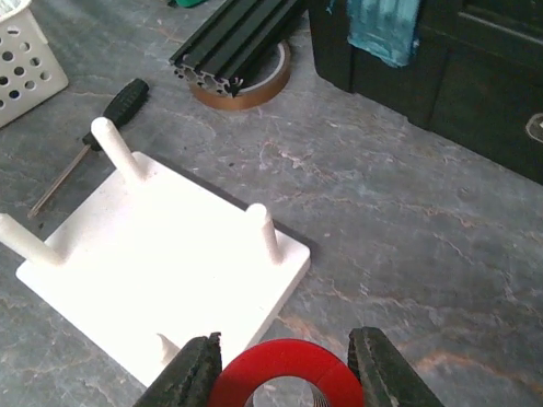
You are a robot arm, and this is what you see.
### What depth would a depth sensor at the camera report for the surface at column 531, row 23? Answer in a sentence.
From the lens, the surface at column 531, row 23 is about 208 millimetres away.

### Check: the surface at column 257, row 200 nearer than 220 millimetres to camera? Write 1 for yes and 0 for no.
0

### Does the gap between the lens and the surface at column 364, row 178 exceed 420 millimetres? Write 1 for yes and 0 for no.
0

### How far from the surface at column 298, row 333 is the surface at column 324, row 138? Answer in a sentence.
The distance of the surface at column 324, row 138 from the surface at column 298, row 333 is about 150 millimetres.

### Which lies at the greater depth: the surface at column 535, row 79 or the surface at column 298, row 333? Answer in a sentence.
Of the surface at column 535, row 79 and the surface at column 298, row 333, the one farther from the camera is the surface at column 298, row 333.

### What distance separates the surface at column 324, row 138 from the camera? Answer in a sentence.
By my estimate, the surface at column 324, row 138 is 329 millimetres from the camera.

### Depth of the surface at column 275, row 370 from the viewer? Answer in a sentence.
The range from the camera to the surface at column 275, row 370 is 85 millimetres.

